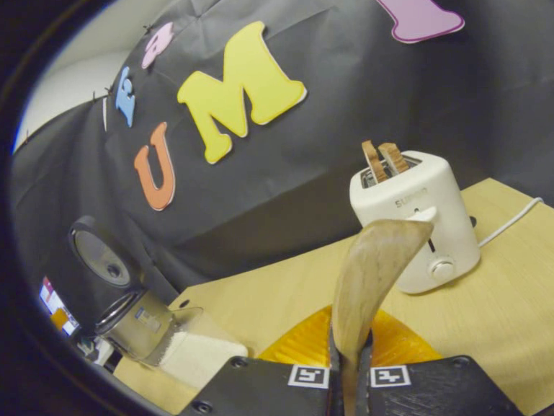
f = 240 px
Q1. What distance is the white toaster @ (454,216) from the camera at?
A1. roughly 220 mm

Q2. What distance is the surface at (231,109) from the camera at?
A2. roughly 540 mm

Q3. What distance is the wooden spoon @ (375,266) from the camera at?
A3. roughly 81 mm

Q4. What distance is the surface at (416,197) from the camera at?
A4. roughly 228 mm

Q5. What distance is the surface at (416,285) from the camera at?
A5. roughly 239 mm

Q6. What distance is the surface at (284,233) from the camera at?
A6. roughly 640 mm

